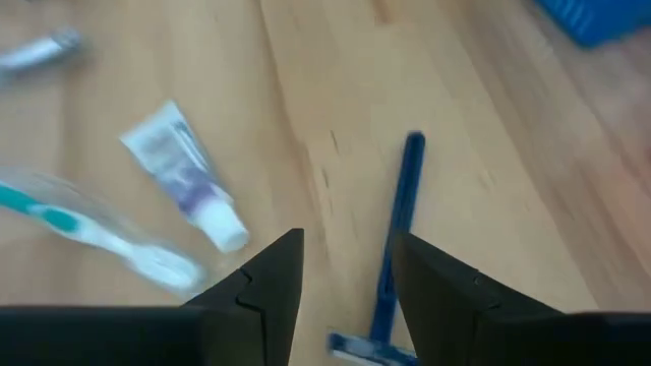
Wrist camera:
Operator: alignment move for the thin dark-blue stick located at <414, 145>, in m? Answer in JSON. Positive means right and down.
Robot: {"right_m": 0.037, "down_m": -0.015}
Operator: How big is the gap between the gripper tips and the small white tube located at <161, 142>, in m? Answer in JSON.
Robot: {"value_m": 0.131}
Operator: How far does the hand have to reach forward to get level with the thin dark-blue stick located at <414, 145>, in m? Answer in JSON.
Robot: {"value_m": 0.073}
